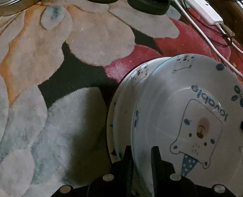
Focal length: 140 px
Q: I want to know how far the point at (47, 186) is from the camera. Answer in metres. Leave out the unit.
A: 0.125
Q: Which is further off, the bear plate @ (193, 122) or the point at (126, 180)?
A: bear plate @ (193, 122)
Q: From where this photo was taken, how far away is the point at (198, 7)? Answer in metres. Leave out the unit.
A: 0.308
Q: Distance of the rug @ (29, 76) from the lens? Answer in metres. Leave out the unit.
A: 0.162
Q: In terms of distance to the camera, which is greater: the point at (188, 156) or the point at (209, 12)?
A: point at (209, 12)
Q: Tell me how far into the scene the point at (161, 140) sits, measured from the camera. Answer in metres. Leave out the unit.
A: 0.133
